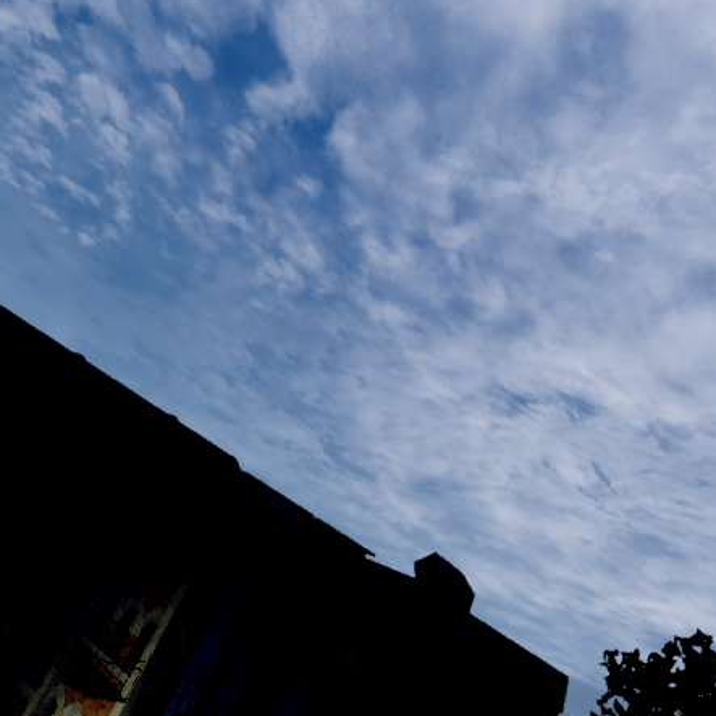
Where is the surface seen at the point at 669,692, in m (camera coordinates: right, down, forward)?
(2.56, 2.67, 4.49)

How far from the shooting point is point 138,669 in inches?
521

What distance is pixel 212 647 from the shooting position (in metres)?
12.3

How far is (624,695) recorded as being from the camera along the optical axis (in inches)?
221

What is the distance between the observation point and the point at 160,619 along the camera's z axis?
1404cm

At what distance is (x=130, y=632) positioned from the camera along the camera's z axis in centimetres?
1437

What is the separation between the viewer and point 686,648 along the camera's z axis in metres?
4.36

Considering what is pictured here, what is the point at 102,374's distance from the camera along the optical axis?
21.8 metres

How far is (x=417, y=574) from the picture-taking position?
10.00 m

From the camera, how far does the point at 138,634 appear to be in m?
14.2
